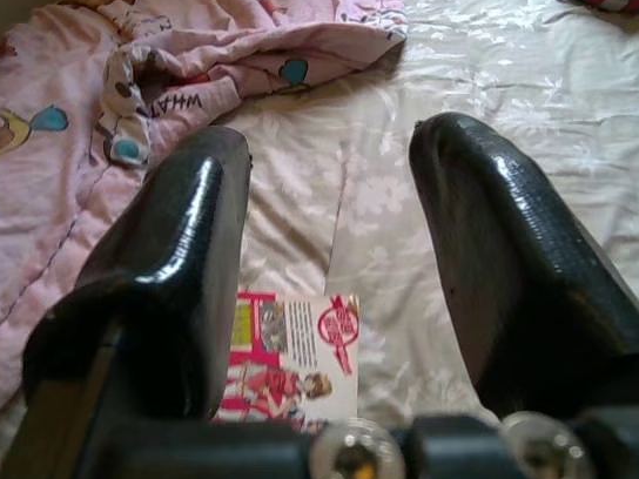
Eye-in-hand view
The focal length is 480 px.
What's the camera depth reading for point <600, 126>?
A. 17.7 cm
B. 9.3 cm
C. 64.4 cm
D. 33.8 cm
C

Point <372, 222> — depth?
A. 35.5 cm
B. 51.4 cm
B

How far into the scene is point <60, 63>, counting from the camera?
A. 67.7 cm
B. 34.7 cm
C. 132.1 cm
A

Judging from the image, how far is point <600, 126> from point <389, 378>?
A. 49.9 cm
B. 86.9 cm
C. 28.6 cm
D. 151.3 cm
A

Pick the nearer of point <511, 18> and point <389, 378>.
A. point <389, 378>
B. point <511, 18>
A

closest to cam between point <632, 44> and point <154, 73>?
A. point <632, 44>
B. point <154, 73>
B

